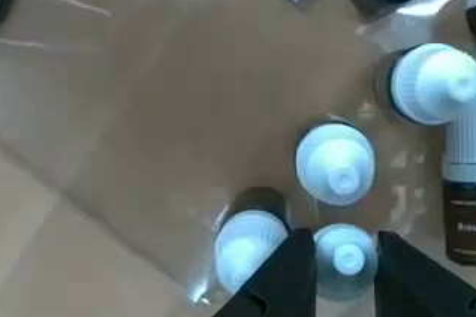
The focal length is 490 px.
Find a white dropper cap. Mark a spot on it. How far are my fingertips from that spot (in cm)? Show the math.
Where the fingertips would meet: at (355, 257), depth ≈ 11.0 cm
White dropper cap: at (437, 74), depth ≈ 10.8 cm
Forward = object depth - fingertip depth = 10.8 - 11.0 = -0.2 cm
Right of the fingertips ≈ 1.8 cm
Down from the fingertips ≈ -4.1 cm
Total distance = √(forward² + right² + down²) = √((-0.2)² + 1.8² + (-4.1)²) = 4.5 cm
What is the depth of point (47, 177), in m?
0.14
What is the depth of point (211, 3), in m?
0.14
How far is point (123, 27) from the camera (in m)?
0.14
